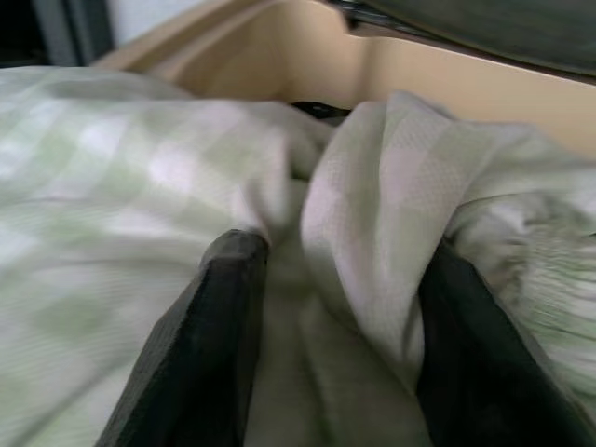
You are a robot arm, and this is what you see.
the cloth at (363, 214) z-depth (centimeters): 7.7
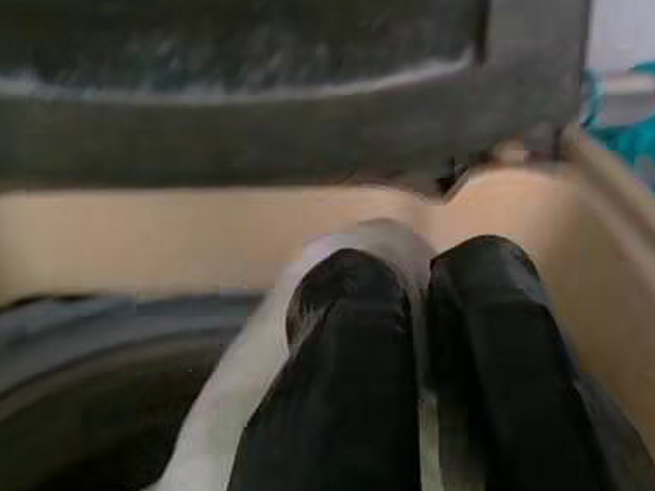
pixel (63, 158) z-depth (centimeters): 42.7
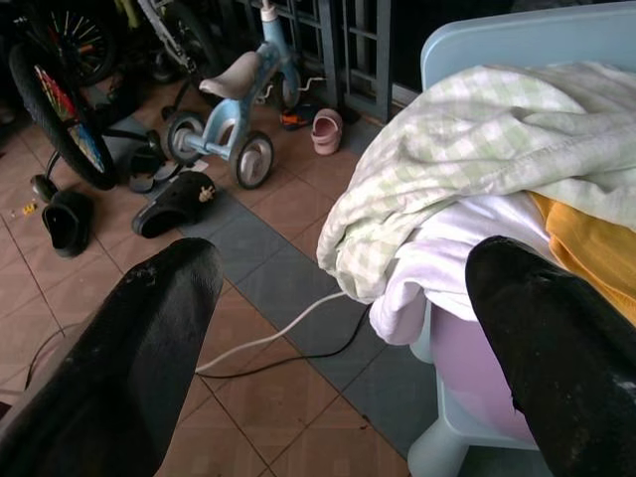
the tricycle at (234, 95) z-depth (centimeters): 113.6
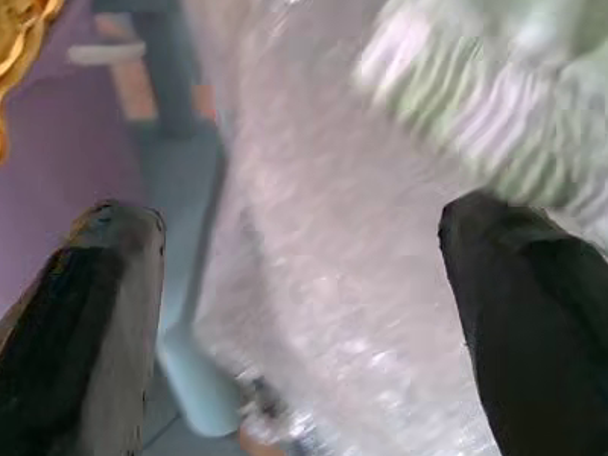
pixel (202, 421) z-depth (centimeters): 85.6
